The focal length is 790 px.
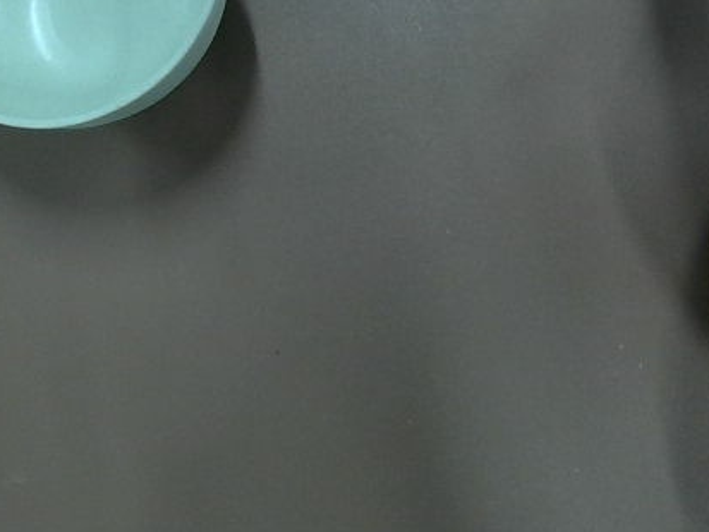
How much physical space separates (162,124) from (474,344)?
0.536 feet

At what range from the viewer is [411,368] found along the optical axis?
32.8 cm

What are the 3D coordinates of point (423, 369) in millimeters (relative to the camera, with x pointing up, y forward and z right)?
(-43, 327, 28)

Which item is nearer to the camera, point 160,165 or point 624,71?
point 624,71

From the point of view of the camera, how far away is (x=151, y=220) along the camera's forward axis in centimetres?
34.3

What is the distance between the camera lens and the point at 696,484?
12.33 inches

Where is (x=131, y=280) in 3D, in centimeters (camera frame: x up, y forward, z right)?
(-0.6, 34.3, -9.6)

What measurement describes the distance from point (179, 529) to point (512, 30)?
0.822 ft

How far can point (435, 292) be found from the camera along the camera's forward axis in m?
0.33

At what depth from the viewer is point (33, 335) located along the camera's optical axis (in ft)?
1.14

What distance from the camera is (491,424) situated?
32.3cm

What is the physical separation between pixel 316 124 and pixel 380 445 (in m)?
0.14

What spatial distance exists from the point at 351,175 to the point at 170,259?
85 millimetres

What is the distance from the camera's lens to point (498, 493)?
0.32m

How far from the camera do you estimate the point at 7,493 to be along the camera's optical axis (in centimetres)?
34.6

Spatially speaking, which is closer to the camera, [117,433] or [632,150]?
[632,150]

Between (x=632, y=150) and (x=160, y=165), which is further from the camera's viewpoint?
(x=160, y=165)

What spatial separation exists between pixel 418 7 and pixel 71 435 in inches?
9.23

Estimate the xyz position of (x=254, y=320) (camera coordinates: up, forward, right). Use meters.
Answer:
(-0.023, 0.336, -0.042)

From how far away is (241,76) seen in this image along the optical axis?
34.1 centimetres
